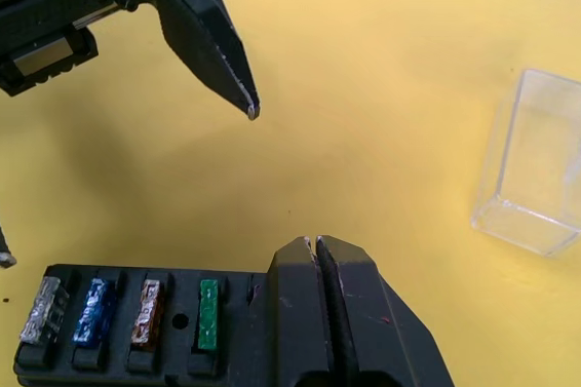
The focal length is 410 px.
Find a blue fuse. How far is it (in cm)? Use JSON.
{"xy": [97, 315], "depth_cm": 11.9}
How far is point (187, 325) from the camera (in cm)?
12.6
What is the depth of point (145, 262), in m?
0.159
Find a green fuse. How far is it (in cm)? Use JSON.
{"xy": [208, 320], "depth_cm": 12.2}
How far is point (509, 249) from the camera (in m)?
0.170
